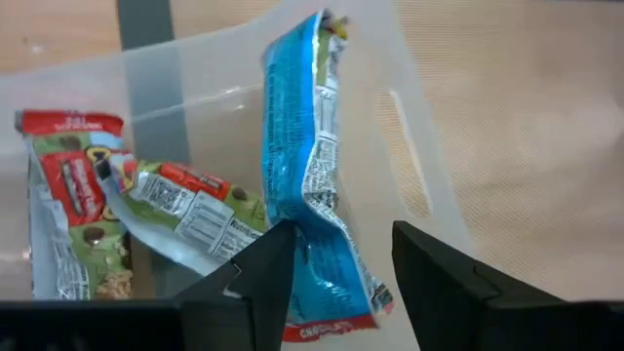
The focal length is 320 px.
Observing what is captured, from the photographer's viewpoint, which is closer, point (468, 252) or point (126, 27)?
point (126, 27)

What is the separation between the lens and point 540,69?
0.810 feet

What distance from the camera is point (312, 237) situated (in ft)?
0.34

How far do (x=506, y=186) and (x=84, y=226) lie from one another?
0.26 meters

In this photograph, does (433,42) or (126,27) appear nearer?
(126,27)

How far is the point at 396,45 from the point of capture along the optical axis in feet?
0.69

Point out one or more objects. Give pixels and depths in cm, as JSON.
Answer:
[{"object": "tub", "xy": [391, 127], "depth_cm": 20.7}, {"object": "blue bar", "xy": [303, 185], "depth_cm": 10.0}]

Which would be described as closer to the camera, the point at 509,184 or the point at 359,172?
the point at 359,172

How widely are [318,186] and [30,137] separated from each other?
114mm

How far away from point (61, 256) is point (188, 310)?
5.20 inches

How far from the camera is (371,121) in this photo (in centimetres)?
20.3

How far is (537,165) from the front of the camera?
245 mm

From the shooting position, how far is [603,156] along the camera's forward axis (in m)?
0.27

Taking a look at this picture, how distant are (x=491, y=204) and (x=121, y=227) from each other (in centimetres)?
23.5

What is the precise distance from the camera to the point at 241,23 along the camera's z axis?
18.0 centimetres

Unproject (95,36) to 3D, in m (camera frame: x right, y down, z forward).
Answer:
(-0.112, -0.072, 0.159)

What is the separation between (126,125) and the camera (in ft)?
0.53

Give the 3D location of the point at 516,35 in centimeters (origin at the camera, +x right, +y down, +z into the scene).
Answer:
(15.5, -11.0, 24.0)
